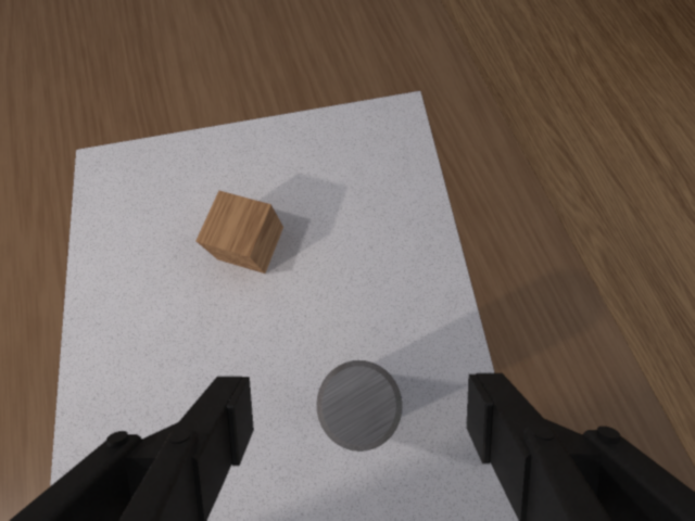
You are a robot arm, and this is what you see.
**Question:** Need to know how much deeper point x=582, y=23 is than point x=184, y=343. Round it.
**Answer:** about 39 inches

**Question:** Can you tell if the cube at x=241, y=231 is closer to the camera than the can at x=358, y=405? (yes/no)
**Answer:** no

**Question:** Tell me which of point x=17, y=136 and point x=408, y=262 is more distant from the lens.
**Answer:** point x=17, y=136

**Question:** what depth is point x=364, y=203 at
Round it.
**Answer:** about 17 inches

**Question:** What distance separates point x=471, y=135 from the camera? Round it.
**Answer:** about 18 inches

